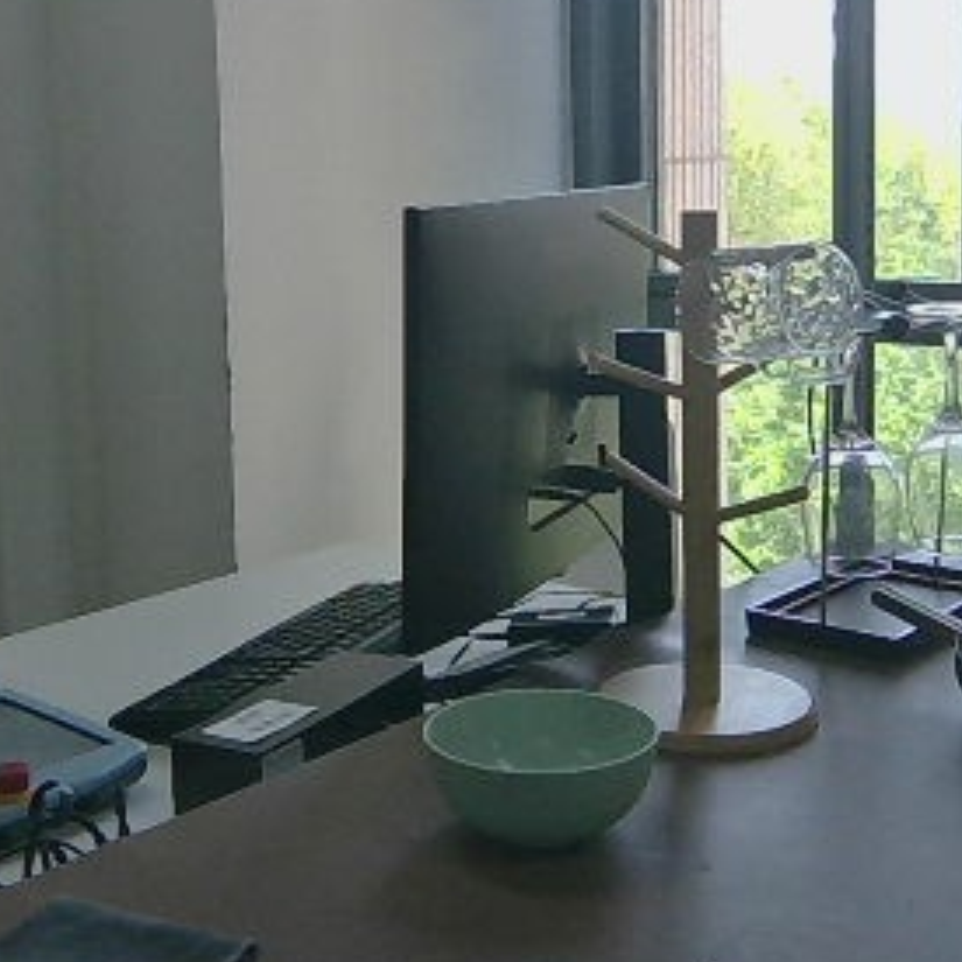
Q: Do you know how wide the mint green cup is, in m?
A: 0.119 metres
Q: Guess how far the mint green cup is from the lens. Give it in m.
A: 0.961 metres
